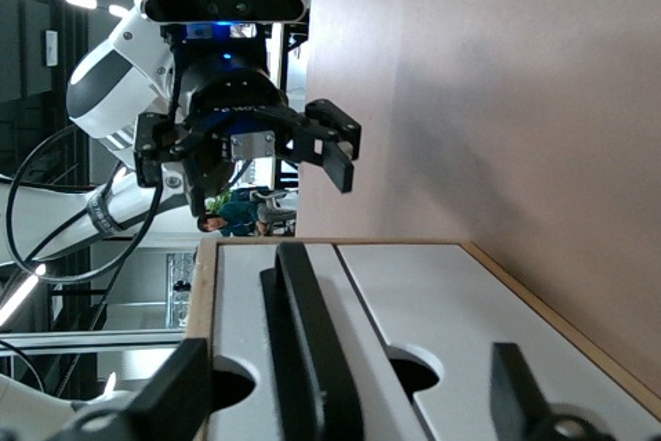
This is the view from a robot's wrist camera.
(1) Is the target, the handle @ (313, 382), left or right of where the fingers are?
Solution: left
